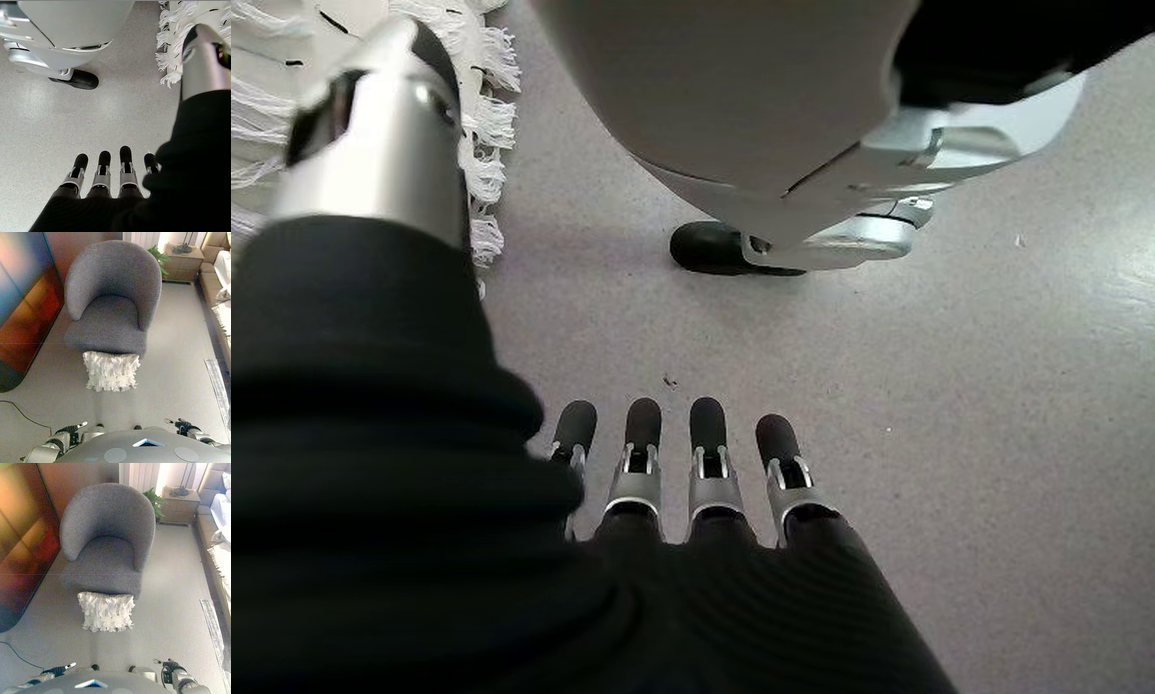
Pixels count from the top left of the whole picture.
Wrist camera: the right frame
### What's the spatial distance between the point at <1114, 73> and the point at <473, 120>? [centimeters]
Approximately 79.7 centimeters.

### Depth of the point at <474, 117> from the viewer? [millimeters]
Approximately 552 millimeters.

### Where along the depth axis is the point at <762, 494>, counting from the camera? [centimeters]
Approximately 67.2 centimeters.

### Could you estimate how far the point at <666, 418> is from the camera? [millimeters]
Approximately 668 millimeters.

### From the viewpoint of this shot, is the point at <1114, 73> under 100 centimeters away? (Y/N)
Y.

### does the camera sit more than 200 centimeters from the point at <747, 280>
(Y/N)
N.

